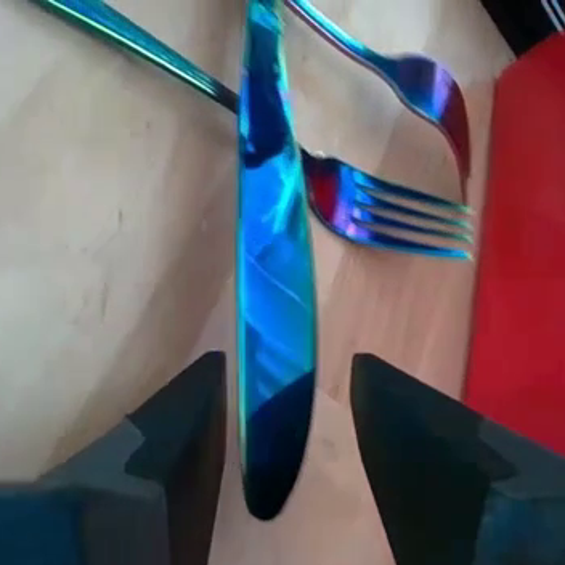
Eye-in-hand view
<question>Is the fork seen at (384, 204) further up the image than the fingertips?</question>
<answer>yes</answer>
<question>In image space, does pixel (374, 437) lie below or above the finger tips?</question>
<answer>below</answer>
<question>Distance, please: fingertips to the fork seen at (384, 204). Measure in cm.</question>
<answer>5.6 centimeters</answer>
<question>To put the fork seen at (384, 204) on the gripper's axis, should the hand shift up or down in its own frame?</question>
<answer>up</answer>
